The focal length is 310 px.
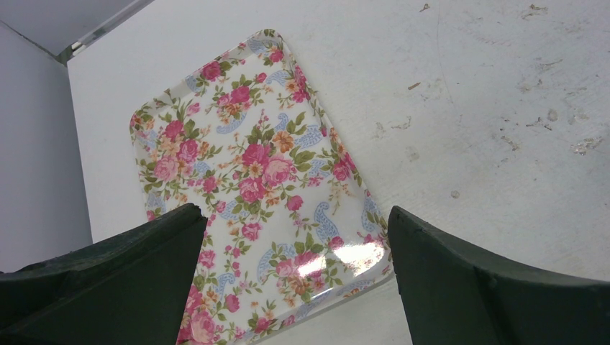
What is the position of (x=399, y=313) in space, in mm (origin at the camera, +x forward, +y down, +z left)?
(240, 106, -75)

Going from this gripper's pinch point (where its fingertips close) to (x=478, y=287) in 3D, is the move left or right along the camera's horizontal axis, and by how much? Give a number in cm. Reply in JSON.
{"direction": "right", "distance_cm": 4.5}

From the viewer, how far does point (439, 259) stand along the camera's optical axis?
9.0cm

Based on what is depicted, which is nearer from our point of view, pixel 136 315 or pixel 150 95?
pixel 136 315

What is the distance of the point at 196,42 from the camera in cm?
40.4

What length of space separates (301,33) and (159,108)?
0.20 meters

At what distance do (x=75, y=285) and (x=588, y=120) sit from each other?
327mm

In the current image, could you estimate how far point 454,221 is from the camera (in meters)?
0.25

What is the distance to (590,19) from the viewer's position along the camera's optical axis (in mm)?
260

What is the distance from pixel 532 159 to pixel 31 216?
0.51 meters

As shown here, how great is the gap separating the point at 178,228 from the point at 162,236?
12 millimetres

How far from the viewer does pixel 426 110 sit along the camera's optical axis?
0.922 ft

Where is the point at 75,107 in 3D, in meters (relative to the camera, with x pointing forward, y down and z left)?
(0.449, -0.101, 0.331)

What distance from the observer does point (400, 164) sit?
274 millimetres

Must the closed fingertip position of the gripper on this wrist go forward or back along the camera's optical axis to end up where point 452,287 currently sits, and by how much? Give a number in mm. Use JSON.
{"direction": "back", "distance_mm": 67}

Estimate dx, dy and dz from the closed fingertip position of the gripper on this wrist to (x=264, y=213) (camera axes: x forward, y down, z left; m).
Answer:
(0.150, 0.018, 0.032)

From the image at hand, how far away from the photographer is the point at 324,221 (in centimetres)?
27.8

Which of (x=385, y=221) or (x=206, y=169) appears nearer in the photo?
(x=385, y=221)

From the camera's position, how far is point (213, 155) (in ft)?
1.11

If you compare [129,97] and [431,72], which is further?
[129,97]

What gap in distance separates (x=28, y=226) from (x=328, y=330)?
0.35m

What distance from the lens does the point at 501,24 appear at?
0.930 ft

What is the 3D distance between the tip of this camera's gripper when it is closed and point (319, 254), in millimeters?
133

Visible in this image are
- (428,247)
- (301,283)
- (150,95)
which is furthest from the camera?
(150,95)

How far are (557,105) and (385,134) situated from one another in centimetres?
13.6

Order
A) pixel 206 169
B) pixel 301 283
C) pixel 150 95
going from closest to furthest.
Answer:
pixel 301 283 → pixel 206 169 → pixel 150 95

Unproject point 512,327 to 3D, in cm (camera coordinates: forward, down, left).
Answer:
(5.9, 2.9, -4.0)
